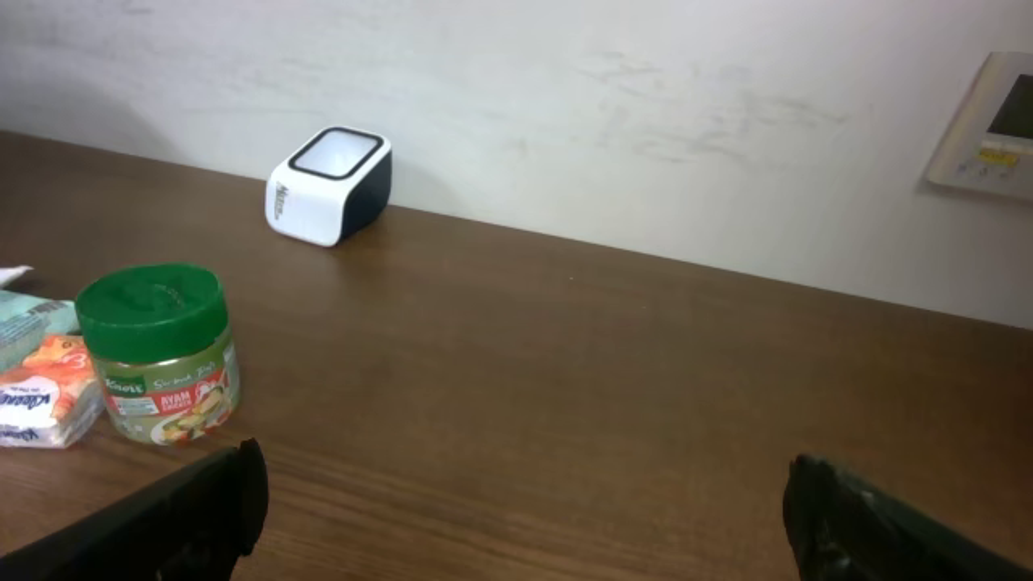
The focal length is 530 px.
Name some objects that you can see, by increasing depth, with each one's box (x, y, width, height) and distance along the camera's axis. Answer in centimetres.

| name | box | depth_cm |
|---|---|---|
| green-lidded seasoning jar | [76, 263, 164, 181] | 25.9 |
| orange and white tissue pack | [0, 334, 103, 115] | 27.8 |
| white wall-mounted control panel | [926, 53, 107, 147] | 51.5 |

